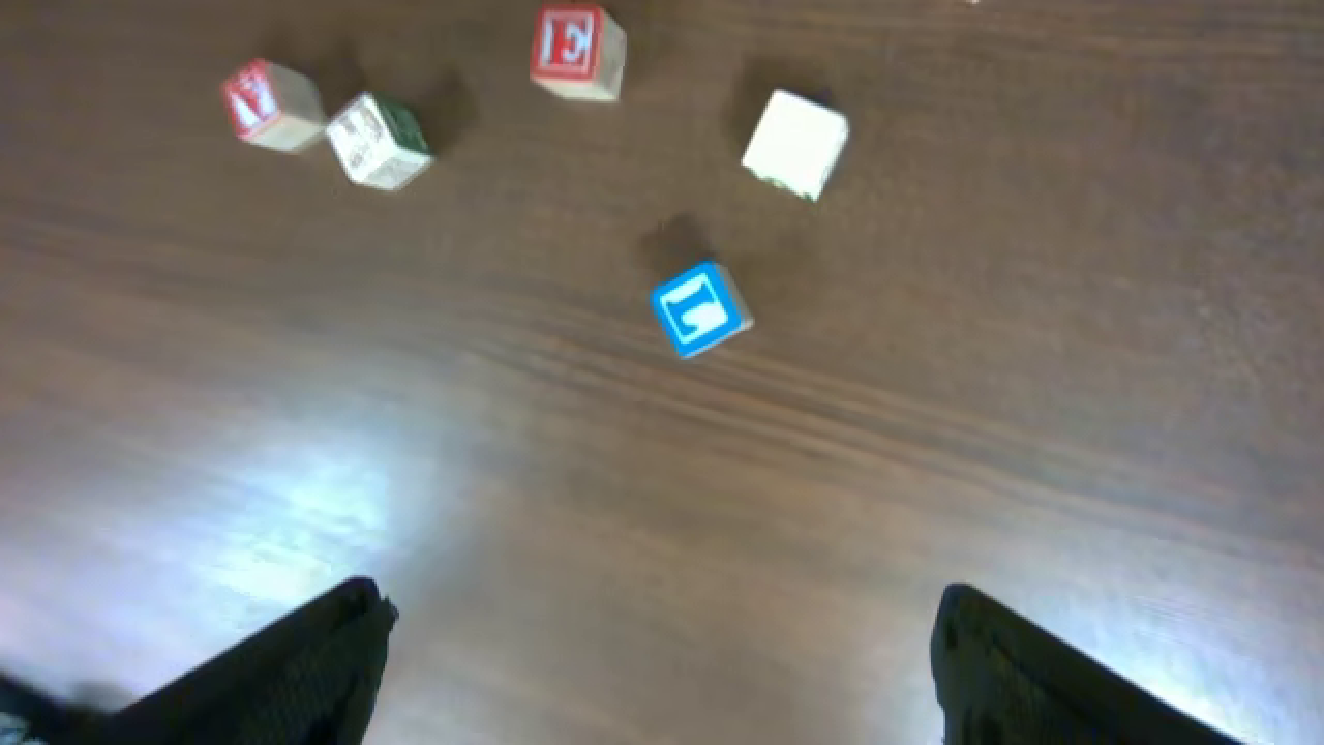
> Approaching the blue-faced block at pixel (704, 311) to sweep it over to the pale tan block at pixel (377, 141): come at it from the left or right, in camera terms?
right
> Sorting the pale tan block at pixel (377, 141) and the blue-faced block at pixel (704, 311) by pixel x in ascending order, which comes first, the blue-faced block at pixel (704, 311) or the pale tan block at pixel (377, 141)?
the pale tan block
